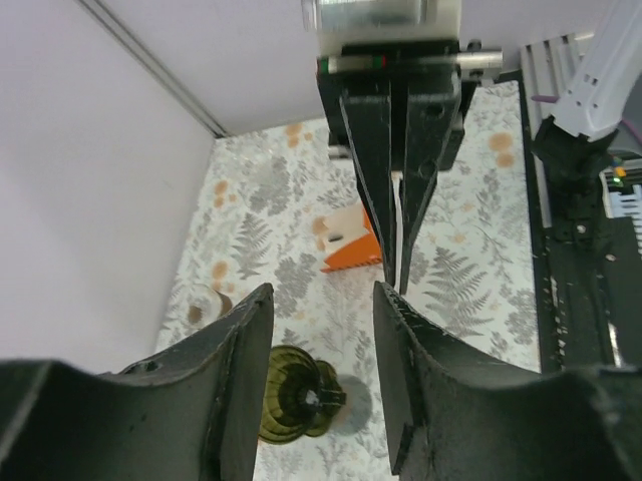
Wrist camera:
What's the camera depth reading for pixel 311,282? 0.724 m
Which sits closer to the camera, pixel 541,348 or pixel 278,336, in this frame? pixel 541,348
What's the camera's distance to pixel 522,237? 0.603 m
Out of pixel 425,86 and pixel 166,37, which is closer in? pixel 425,86
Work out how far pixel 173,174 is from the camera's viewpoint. 0.902 m
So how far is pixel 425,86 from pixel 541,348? 0.497 m
